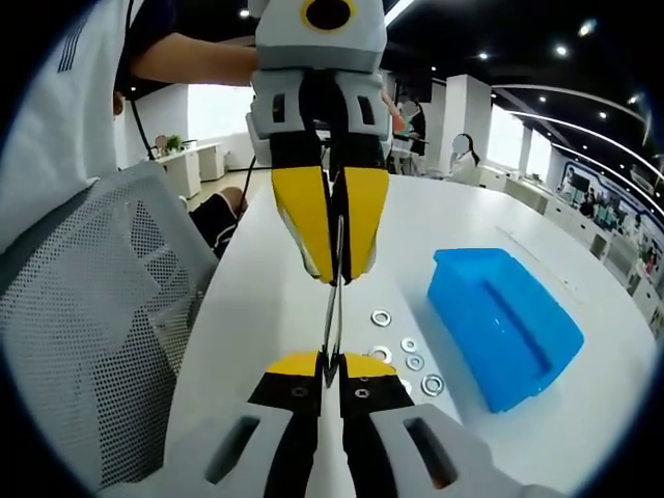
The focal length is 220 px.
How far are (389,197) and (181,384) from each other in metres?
0.540

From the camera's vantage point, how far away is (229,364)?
0.468ft

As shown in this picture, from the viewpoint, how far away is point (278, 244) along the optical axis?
30.1 cm

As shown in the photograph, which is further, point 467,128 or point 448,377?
point 467,128

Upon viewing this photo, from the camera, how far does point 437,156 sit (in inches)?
158.39

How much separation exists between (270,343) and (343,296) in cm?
9.0

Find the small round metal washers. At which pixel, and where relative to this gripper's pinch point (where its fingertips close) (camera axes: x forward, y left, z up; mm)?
(381,319), offset (72, -41, 1)

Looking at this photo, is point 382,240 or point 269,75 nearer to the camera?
point 269,75

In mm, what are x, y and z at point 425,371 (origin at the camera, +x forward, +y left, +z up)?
(147, -74, -95)

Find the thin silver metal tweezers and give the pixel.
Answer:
[332, 305]

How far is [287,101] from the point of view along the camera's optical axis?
3.67 inches

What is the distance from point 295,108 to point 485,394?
23.6 centimetres

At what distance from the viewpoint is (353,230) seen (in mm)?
86

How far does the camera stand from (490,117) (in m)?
2.904

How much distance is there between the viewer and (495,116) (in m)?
3.142

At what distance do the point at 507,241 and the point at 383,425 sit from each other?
493mm

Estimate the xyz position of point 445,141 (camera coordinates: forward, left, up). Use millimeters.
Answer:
(3581, -2247, 2260)

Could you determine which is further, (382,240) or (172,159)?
(172,159)

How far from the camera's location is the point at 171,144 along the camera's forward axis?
246.6 centimetres
